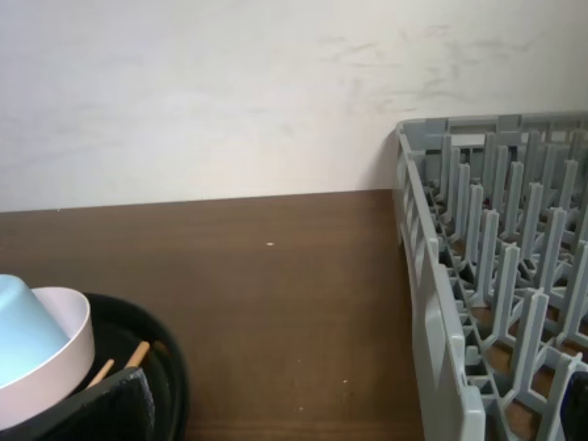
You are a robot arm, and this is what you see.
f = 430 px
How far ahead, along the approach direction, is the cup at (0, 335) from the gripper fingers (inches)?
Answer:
~6.2 in
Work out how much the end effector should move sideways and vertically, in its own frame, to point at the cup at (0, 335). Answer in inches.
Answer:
Left: 9.3 in, down: 4.3 in
